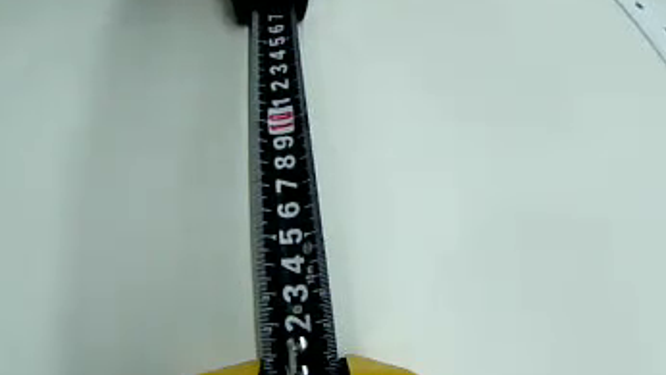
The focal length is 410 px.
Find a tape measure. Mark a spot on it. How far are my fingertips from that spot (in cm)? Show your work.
Where the fingertips would meet: at (319, 356), depth ≈ 12.5 cm
Tape measure: at (297, 350), depth ≈ 11.5 cm
Ahead = object depth - fingertip depth = 11.5 - 12.5 = -1.0 cm
Right of the fingertips ≈ -0.7 cm
Down from the fingertips ≈ -0.7 cm
Total distance = sqrt(ahead^2 + right^2 + down^2) = sqrt((-1.0)^2 + (-0.7)^2 + (-0.7)^2) = 1.4 cm
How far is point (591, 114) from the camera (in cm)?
17.5
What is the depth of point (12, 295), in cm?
13.8
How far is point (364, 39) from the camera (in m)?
0.20
